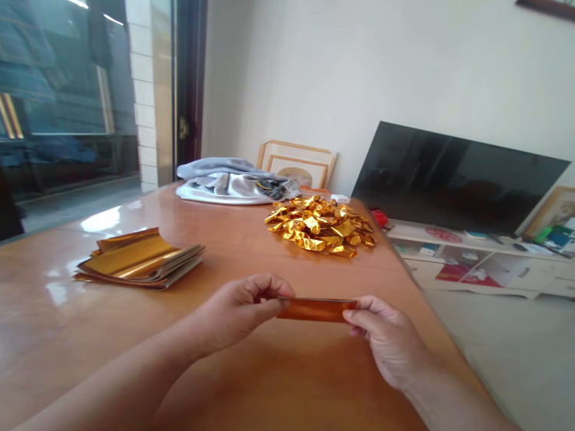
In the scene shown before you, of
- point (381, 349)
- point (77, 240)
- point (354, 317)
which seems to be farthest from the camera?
point (77, 240)

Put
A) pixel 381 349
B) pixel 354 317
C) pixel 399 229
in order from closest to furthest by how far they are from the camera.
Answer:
1. pixel 381 349
2. pixel 354 317
3. pixel 399 229

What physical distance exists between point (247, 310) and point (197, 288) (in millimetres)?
211

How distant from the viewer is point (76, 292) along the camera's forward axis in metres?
0.433

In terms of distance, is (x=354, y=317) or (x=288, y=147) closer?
(x=354, y=317)

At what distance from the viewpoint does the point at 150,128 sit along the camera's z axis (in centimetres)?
141.1

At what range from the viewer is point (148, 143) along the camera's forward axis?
1.477 metres

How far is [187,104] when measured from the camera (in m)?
1.304

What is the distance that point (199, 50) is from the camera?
1.173 metres

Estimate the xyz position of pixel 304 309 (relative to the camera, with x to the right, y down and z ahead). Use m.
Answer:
(0.026, 0.171, 0.336)

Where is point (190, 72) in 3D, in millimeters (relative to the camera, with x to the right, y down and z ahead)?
(-430, -879, 1214)

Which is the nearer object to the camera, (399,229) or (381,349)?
(381,349)

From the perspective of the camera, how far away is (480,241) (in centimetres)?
150.7

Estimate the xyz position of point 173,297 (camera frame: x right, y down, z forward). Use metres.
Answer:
(-0.176, 0.174, 0.428)

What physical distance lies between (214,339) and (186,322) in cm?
3.5

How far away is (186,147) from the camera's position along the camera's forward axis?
1429mm

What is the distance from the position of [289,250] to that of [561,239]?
232.4 centimetres

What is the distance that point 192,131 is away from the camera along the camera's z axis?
4.580ft

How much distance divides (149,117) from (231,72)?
0.591 meters

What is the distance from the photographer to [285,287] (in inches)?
12.46

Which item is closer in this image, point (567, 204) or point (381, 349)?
point (381, 349)

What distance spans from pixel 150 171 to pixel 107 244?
125.5 centimetres

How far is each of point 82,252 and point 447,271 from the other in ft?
6.608
